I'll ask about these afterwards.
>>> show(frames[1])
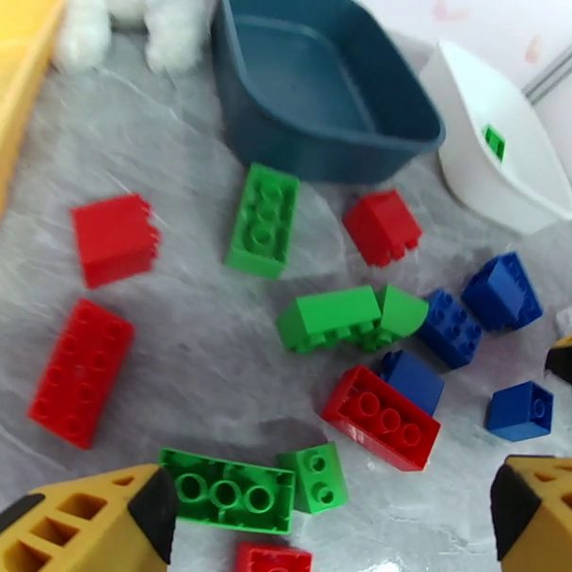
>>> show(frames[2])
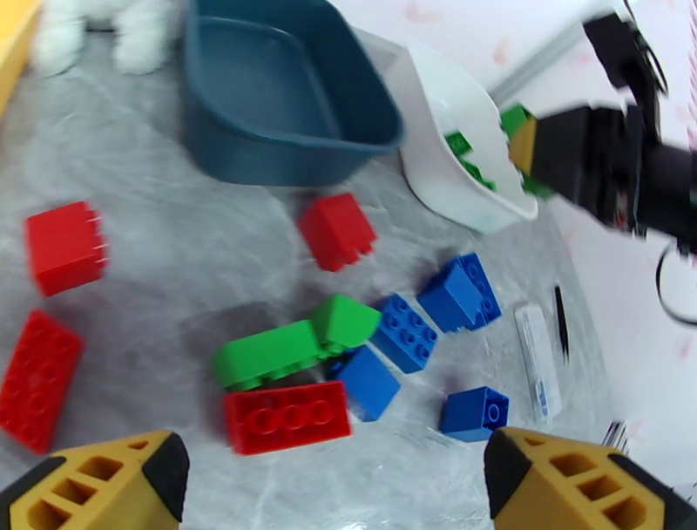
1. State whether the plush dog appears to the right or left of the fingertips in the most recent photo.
left
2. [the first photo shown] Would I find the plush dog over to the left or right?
left
